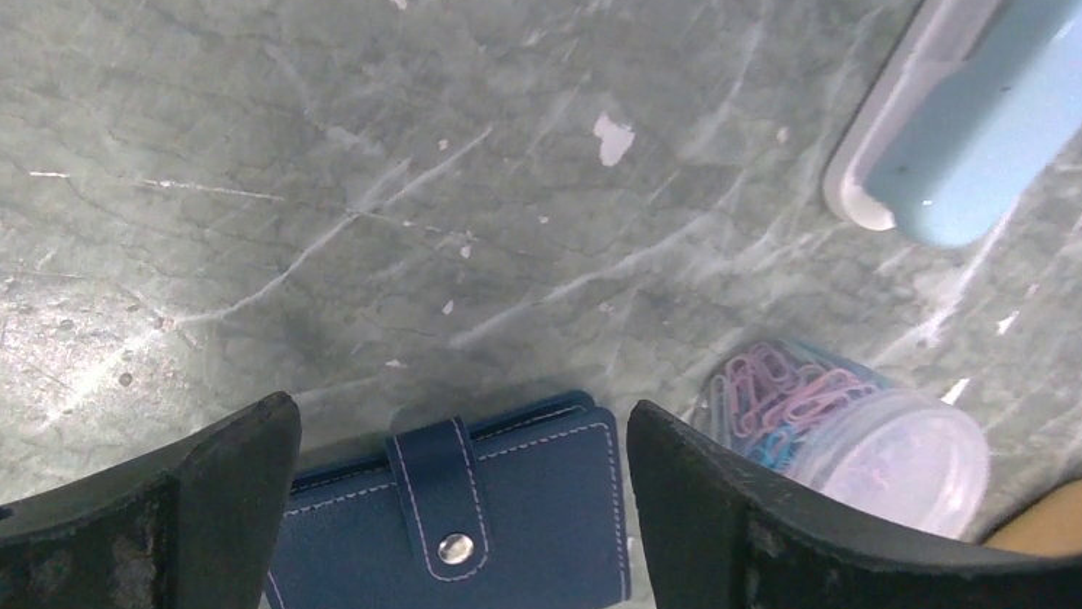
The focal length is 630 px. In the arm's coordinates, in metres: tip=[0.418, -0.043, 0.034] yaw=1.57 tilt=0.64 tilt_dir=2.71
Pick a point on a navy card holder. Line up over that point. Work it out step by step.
Navy card holder: pixel (450, 547)
Spot straight below the gripper: (435, 366)
Error right in the image: about 0.000 m
Error up in the image: about -0.047 m
Image right, in the arm's axes = (cos(yaw), sin(yaw)) = (cos(1.57), sin(1.57)) = (0.001, 1.000)
Image up, in the arm's axes = (-sin(yaw), cos(yaw)) = (-1.000, 0.001)
Move = error right * image right + error up * image up = 0.000 * (0.001, 1.000) + (-0.047) * (-1.000, 0.001) = (0.047, 0.000) m
New position = tip + move = (0.418, -0.043) + (0.047, 0.000) = (0.465, -0.043) m
Distance to move = sqrt(0.047^2 + 0.000^2) = 0.047 m
Lined up to begin with (within 0.02 m)? 0.047 >= 0.02, so no
